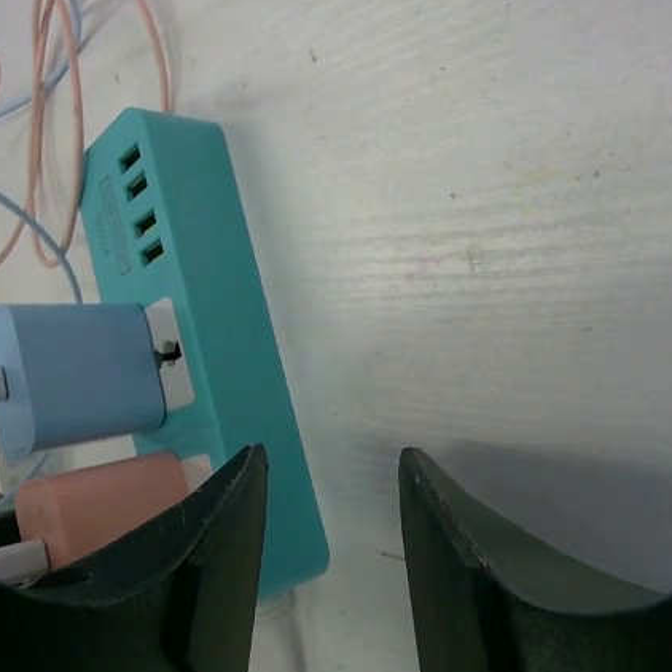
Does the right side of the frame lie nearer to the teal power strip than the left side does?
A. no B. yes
A
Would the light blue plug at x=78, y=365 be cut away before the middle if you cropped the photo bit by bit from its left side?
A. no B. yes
B
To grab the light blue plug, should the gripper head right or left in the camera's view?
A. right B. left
B
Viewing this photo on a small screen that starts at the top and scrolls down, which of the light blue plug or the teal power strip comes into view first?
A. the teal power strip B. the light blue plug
A
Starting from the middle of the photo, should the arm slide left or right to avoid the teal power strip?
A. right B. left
A
